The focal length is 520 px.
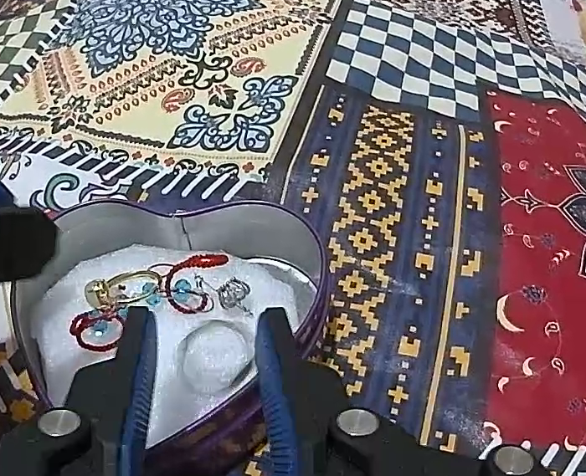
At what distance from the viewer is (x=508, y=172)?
0.707 ft

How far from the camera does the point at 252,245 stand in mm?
169

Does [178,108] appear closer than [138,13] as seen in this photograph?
Yes

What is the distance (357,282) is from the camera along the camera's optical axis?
186 millimetres

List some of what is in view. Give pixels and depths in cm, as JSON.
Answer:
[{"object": "heart-shaped metal tin", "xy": [283, 231], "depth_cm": 16.8}]

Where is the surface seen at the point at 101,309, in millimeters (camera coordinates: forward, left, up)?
(159, 61, -24)

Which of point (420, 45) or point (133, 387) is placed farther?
point (420, 45)

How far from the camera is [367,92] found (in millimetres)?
252

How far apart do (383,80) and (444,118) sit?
0.126ft

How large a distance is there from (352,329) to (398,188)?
65mm

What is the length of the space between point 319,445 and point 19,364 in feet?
0.429

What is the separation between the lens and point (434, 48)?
0.942ft

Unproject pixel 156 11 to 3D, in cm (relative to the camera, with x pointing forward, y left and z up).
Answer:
(28.0, 7.8, 13.6)

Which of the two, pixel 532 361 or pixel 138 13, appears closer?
pixel 532 361

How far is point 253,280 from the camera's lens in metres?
0.164

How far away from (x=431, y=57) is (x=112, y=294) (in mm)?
222

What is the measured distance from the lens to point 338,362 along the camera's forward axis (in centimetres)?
16.7

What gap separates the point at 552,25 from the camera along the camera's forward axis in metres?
0.477
